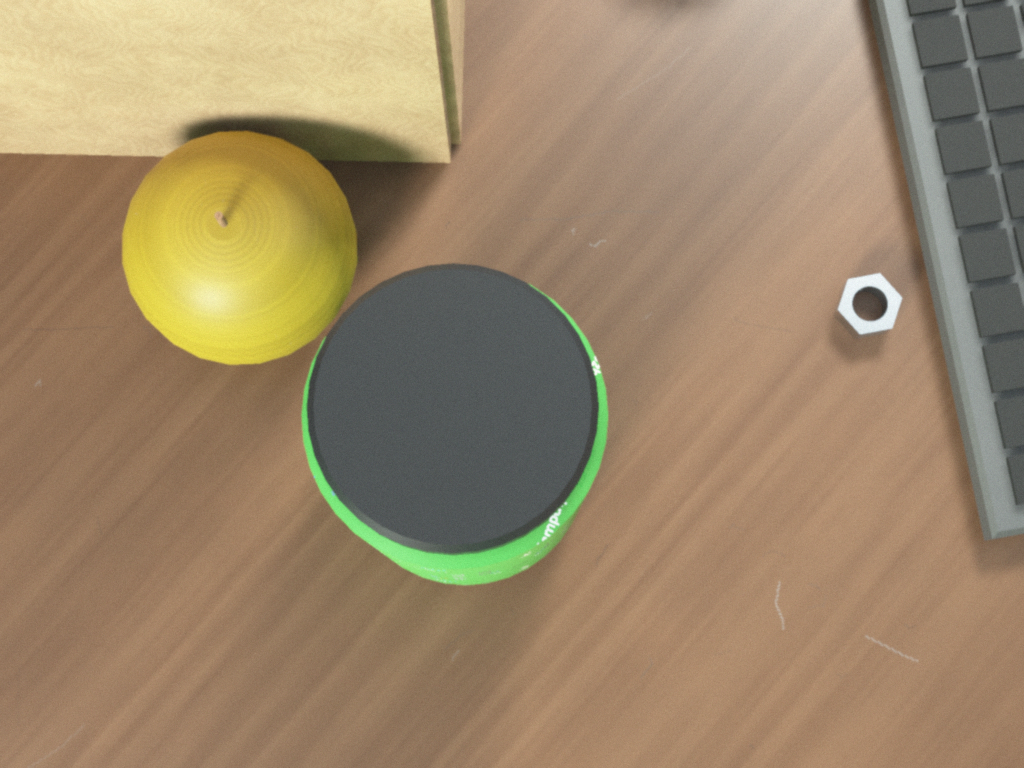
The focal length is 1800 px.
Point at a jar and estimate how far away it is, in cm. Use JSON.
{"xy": [456, 421], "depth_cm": 46.3}
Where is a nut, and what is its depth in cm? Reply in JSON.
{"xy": [880, 292], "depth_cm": 61.3}
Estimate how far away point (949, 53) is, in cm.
61.5
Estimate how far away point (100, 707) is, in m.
0.600
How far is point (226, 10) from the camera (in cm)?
48.0
